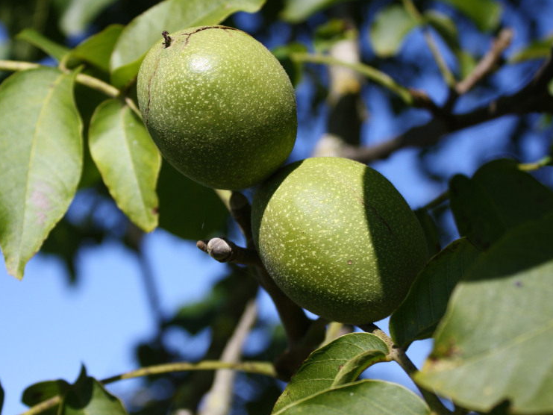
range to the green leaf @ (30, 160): 19.9 centimetres
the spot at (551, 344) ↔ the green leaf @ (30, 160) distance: 13.6 centimetres
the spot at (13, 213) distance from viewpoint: 19.1 centimetres
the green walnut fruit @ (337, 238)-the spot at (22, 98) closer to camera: the green walnut fruit @ (337, 238)
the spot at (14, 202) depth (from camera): 19.2 centimetres
